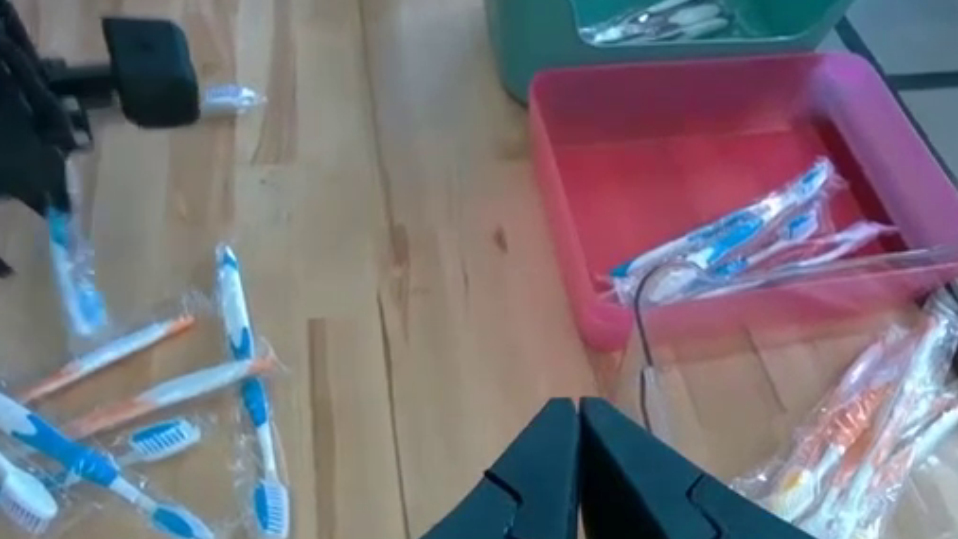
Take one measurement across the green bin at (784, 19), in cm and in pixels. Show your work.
True size ≈ 22.9 cm
Edges: (493, 45), (815, 45)
Apparent size = 815 - 493 = 322 px
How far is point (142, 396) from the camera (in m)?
0.33
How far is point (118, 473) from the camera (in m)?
0.30
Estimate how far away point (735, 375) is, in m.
0.38
